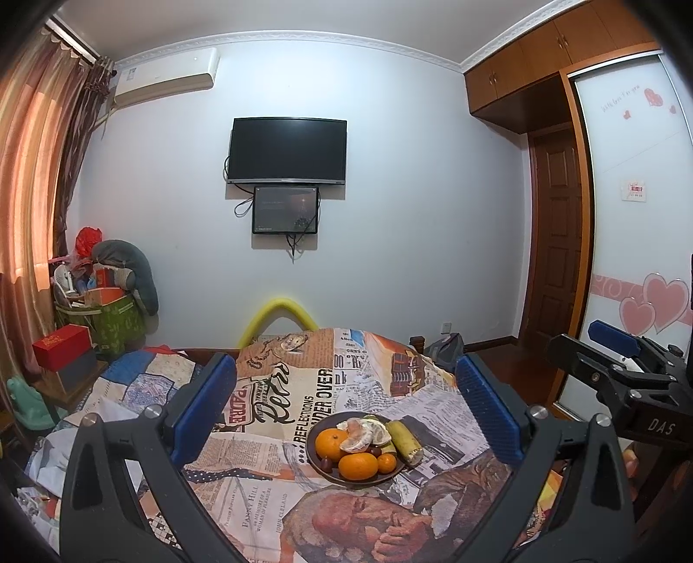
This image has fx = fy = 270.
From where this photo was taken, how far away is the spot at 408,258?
about 1.830m
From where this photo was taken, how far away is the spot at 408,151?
about 1.698m
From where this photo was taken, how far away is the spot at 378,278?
about 1.805m
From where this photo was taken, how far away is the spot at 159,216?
about 1.391m
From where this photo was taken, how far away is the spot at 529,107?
about 1.324m
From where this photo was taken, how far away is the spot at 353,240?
about 1.717m
